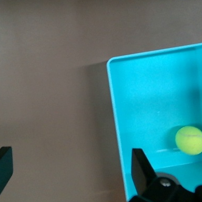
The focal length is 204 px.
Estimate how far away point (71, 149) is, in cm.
51.1
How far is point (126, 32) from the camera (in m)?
0.48
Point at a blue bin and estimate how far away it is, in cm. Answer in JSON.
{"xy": [156, 91], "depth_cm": 49.9}
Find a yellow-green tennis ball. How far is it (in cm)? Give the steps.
Location: (190, 140)
Edges: (190, 125), (190, 155)
Size in the image = 155 - 125 = 30 px
True size ≈ 6.7 cm
Distance = focal length × true size / size in the image = 204 × 6.7 / 30 = 45.6 cm
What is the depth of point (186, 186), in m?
0.45
